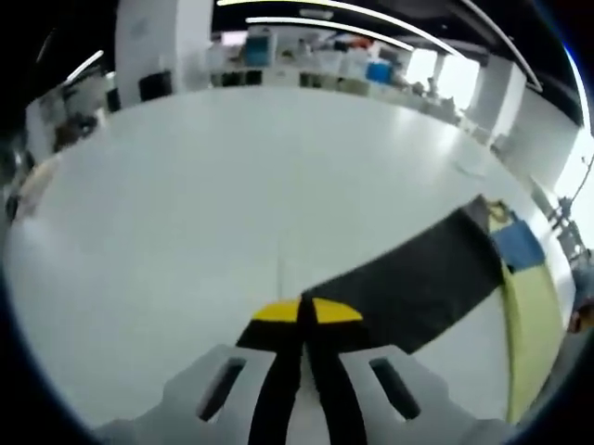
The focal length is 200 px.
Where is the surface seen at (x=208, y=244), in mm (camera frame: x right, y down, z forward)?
(-93, 27, 175)

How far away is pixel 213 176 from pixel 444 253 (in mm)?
316

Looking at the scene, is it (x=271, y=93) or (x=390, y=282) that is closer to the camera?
(x=390, y=282)

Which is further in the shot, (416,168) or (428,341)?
(416,168)

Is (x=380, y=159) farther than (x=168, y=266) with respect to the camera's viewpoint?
Yes

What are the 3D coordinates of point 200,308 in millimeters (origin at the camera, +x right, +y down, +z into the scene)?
(-85, 75, 132)

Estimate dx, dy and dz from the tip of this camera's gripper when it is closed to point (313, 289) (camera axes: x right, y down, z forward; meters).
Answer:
(0.010, 0.010, 0.032)

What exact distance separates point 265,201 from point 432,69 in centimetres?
632.8

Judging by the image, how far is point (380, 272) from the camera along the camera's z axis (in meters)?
0.172

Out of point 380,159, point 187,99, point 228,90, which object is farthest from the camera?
point 228,90

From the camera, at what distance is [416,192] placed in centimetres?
27.7

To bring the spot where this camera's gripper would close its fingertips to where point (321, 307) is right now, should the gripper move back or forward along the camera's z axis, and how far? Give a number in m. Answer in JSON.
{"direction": "back", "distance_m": 0.031}

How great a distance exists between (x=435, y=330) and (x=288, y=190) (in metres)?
0.227

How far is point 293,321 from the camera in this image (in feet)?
0.272

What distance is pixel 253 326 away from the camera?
0.077 metres

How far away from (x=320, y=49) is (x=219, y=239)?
19.945 ft

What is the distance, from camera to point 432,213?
247 millimetres

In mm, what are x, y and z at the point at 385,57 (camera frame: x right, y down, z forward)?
(1991, -3901, 3351)

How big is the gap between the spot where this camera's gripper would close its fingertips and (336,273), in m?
0.056

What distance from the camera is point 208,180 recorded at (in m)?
0.240

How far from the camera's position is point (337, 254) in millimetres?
185

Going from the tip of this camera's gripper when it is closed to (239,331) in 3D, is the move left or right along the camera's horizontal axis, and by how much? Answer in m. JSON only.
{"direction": "left", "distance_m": 0.046}

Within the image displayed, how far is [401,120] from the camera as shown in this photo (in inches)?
22.75

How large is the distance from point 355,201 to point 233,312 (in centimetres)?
18.5

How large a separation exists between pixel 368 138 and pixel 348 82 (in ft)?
8.972

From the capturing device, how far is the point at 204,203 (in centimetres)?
21.0

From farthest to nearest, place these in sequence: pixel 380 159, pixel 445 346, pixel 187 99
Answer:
pixel 187 99 > pixel 380 159 > pixel 445 346
